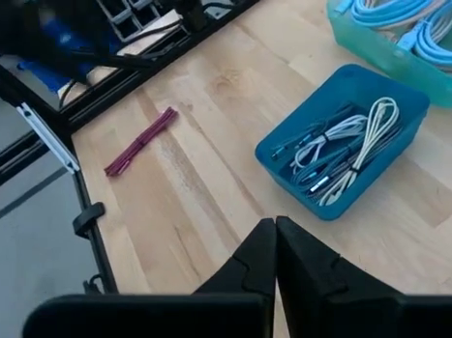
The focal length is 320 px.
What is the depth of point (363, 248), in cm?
36.5
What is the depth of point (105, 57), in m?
0.610
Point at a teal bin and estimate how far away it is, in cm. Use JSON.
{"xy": [448, 88], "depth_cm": 37.8}
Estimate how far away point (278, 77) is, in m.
0.546
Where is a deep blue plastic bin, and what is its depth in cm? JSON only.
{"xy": [355, 85], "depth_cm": 44.0}
